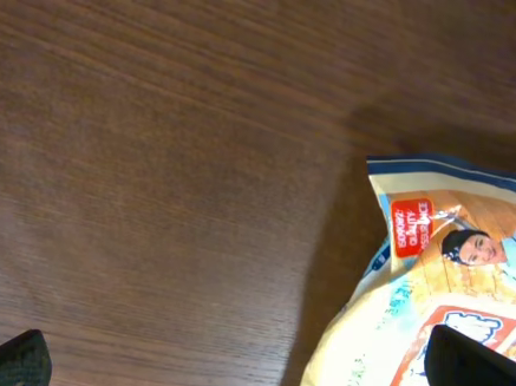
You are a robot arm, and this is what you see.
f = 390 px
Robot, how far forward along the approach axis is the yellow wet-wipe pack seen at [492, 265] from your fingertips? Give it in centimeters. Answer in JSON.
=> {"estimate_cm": 7.4}
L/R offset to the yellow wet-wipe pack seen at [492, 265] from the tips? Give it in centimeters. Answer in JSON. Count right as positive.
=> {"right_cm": 11.5}
